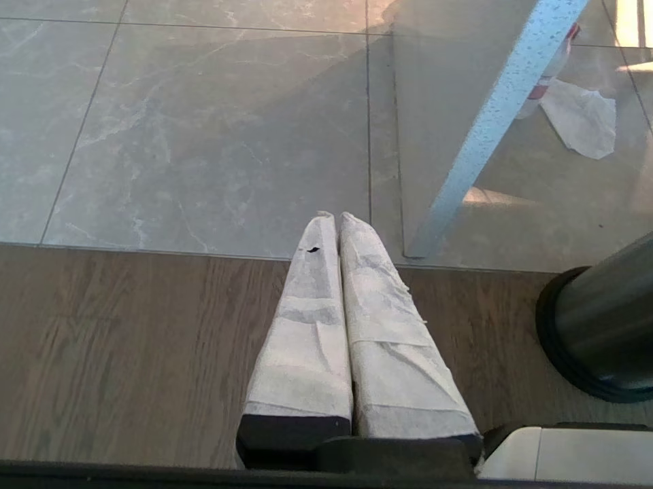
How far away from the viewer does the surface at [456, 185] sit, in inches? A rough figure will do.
24 inches
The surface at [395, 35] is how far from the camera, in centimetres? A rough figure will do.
106 centimetres
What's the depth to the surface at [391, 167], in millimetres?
912 millimetres
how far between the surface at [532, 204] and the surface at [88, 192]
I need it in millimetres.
867 millimetres
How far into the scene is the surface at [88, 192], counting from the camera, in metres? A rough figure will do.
0.83 metres
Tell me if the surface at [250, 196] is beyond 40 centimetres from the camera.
yes
